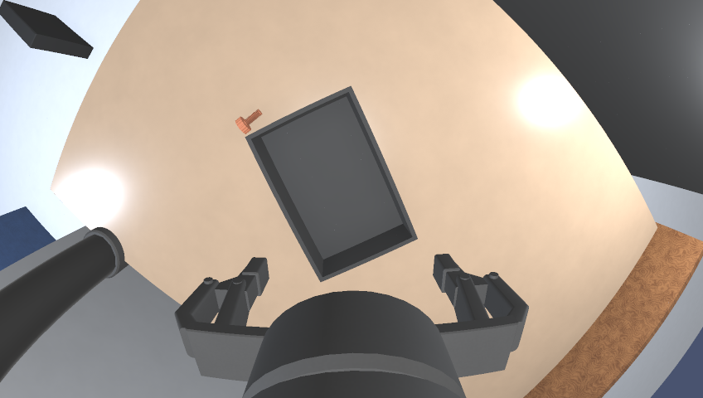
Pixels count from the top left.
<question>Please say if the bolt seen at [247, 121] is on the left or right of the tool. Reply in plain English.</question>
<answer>The bolt seen at [247, 121] lies to the gripper's left.</answer>
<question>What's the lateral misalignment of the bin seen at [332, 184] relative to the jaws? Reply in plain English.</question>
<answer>In the left-right direction, the bin seen at [332, 184] is displaced from the claw by 2.3 cm left.</answer>
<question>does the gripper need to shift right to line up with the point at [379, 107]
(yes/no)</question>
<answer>yes</answer>
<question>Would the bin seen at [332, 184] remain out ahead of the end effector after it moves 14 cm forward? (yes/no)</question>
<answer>yes</answer>
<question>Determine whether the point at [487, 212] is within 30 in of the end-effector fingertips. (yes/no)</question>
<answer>yes</answer>
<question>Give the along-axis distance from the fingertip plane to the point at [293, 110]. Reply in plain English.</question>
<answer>The forward offset of the point at [293, 110] from the gripper's fingertips along the gripper's pointing direction is 28.4 cm.</answer>
